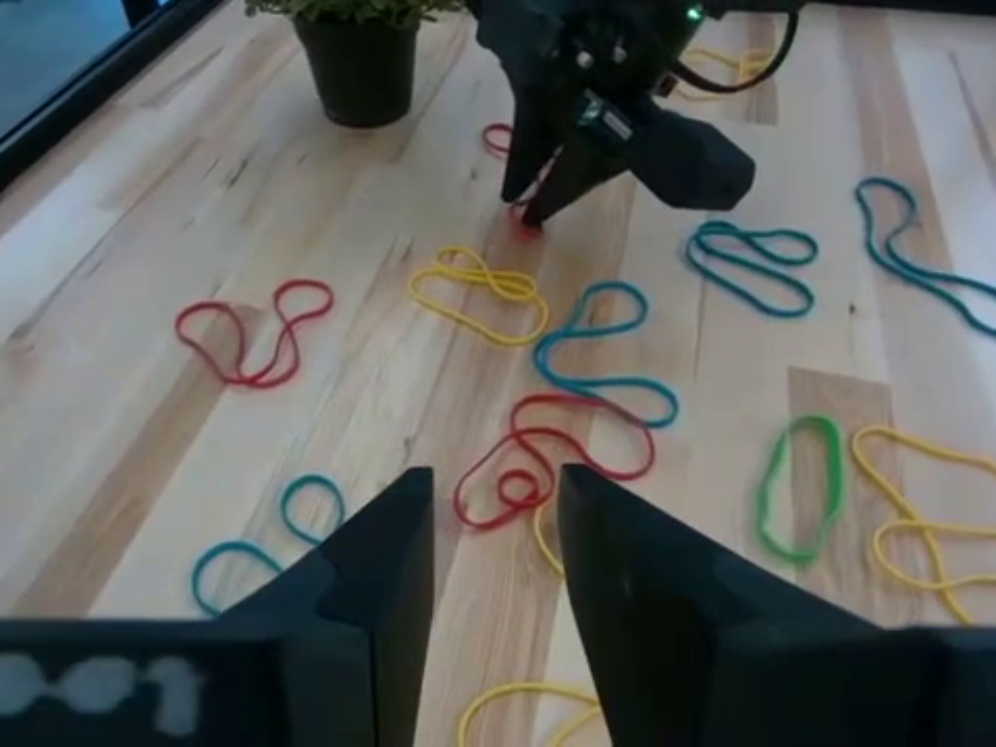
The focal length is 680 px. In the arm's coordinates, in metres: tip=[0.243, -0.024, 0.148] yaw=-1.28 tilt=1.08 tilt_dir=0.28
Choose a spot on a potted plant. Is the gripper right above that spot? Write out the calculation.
Potted plant: at (375, 78)
Going straight down, the gripper lands: below the image
Offset right in the image: about -0.052 m
Offset up in the image: about 0.387 m
Image right, in the arm's axes = (cos(yaw), sin(yaw)) = (cos(-1.28), sin(-1.28)) = (0.287, -0.958)
Image up, in the arm's axes = (-sin(yaw), cos(yaw)) = (0.958, 0.287)
Move = offset right * image right + offset up * image up = -0.052 * (0.287, -0.958) + 0.387 * (0.958, 0.287) = (0.356, 0.161) m
Target = tip + move = (0.243, -0.024) + (0.356, 0.161) = (0.599, 0.137) m
Distance to move = sqrt(0.356^2 + 0.161^2) = 0.391 m
Lined up (within 0.02 m)? 0.391 >= 0.02, so no
